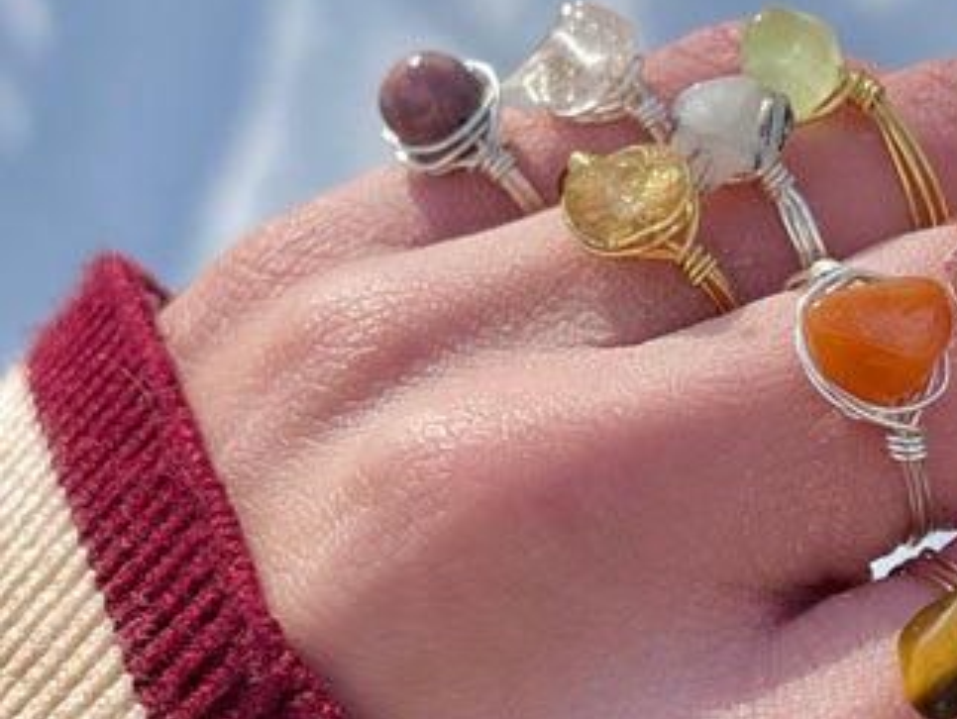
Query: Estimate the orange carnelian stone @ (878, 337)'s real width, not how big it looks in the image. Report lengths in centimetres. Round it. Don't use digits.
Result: one centimetre
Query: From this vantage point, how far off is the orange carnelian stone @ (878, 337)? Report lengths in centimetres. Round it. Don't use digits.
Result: twenty-three centimetres
